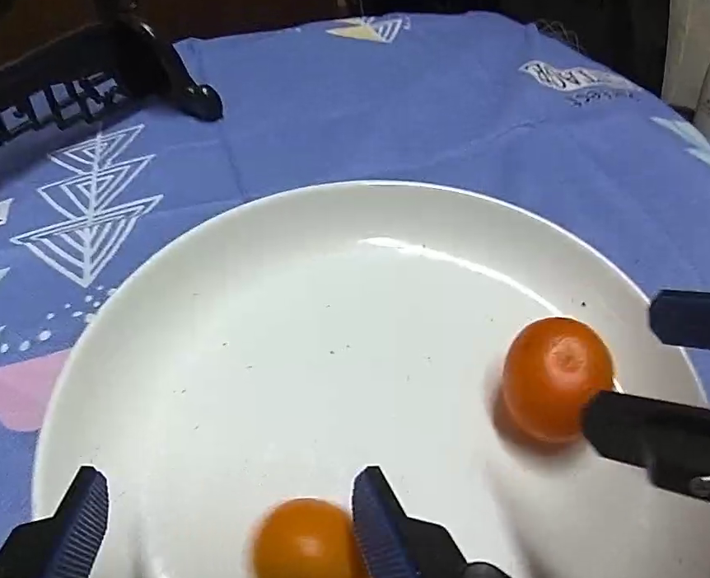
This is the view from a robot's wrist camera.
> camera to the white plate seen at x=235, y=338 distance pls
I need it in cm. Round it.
21 cm
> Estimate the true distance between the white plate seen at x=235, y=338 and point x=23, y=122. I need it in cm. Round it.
27 cm
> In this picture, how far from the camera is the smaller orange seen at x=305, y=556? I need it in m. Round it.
0.12 m
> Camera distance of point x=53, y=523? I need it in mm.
74 mm
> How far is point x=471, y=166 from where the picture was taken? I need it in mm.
320 mm
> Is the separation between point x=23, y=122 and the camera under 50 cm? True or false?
True
